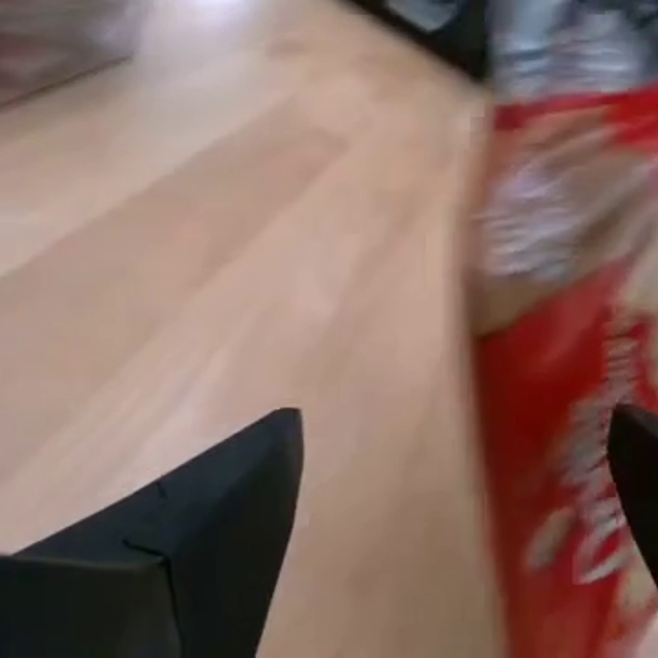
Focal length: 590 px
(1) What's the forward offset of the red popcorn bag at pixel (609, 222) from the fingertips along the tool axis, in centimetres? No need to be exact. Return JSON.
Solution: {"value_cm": 2}
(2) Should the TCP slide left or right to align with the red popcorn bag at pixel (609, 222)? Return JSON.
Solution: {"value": "right"}
